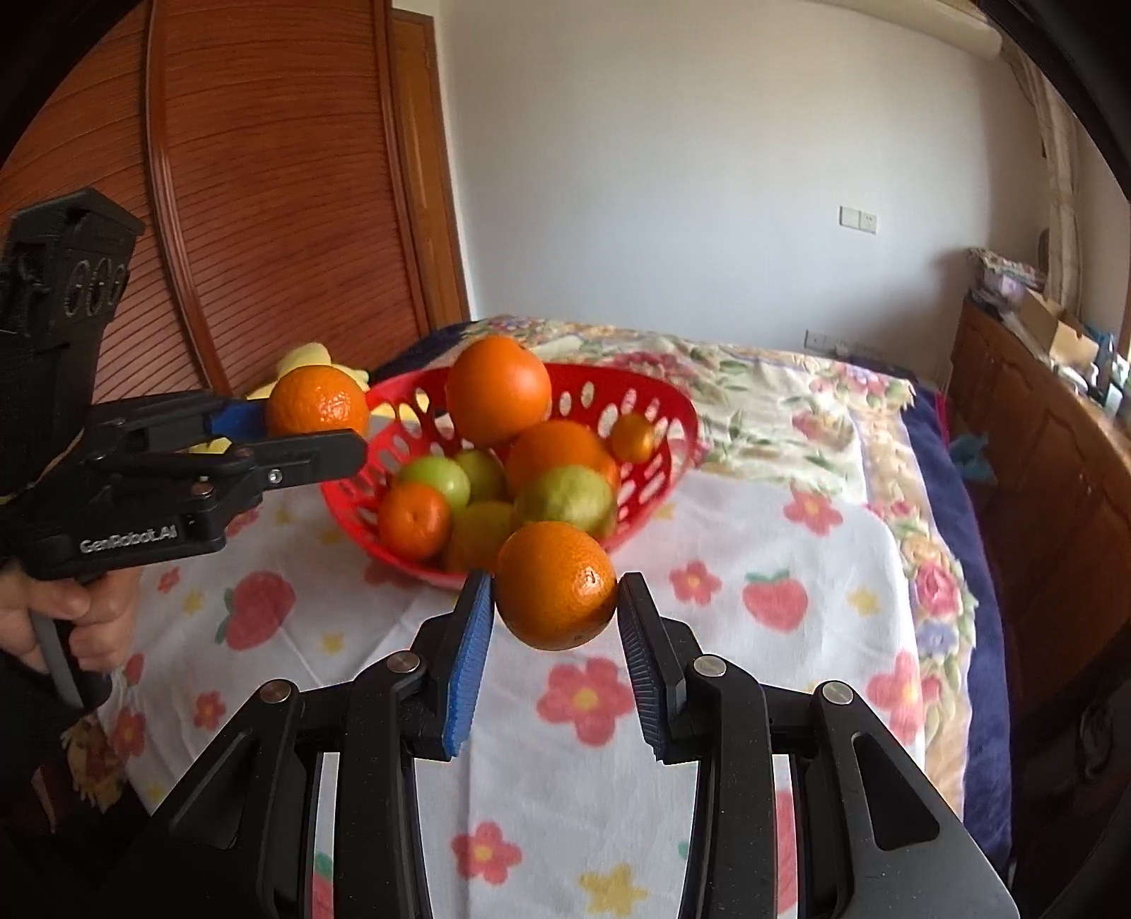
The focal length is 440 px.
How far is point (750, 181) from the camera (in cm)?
138.7
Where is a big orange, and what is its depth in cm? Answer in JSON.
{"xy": [555, 582], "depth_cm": 10.8}
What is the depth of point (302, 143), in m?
0.689
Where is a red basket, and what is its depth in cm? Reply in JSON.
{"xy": [591, 396], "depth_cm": 35.6}
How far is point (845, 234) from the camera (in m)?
1.326
